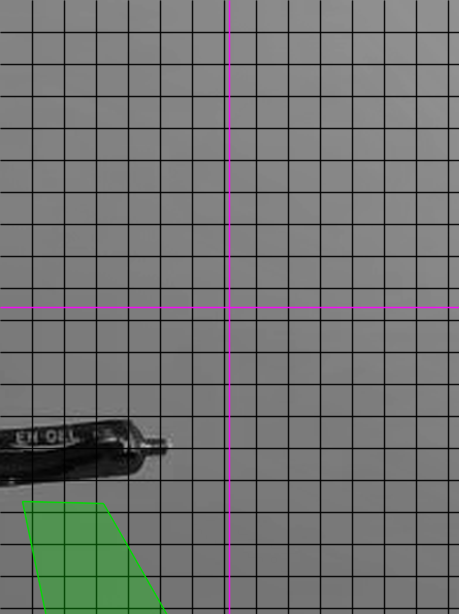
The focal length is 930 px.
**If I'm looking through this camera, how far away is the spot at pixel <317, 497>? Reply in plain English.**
From where the picture was taken, the spot at pixel <317, 497> is about 31.7 cm away.

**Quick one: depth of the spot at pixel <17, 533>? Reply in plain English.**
Along the camera's viewing axis, the spot at pixel <17, 533> is 32.0 cm out.

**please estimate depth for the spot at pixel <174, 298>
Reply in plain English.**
Along the camera's viewing axis, the spot at pixel <174, 298> is 35.0 cm out.

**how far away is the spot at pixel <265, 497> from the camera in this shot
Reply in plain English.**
The spot at pixel <265, 497> has a depth from the camera of 31.9 cm.

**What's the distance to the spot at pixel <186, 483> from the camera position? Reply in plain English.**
The distance from the camera to the spot at pixel <186, 483> is 32.3 cm.

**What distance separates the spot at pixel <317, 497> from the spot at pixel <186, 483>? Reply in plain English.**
The segment joining the spot at pixel <317, 497> and the spot at pixel <186, 483> has a length of 4.7 cm.

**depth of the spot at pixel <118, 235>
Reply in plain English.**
The picture puts the spot at pixel <118, 235> at a depth of 36.2 cm.

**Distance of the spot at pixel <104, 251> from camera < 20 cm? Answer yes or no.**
no

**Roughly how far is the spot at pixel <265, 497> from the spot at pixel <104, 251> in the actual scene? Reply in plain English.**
The real-world distance between the spot at pixel <265, 497> and the spot at pixel <104, 251> is approximately 11.4 cm.

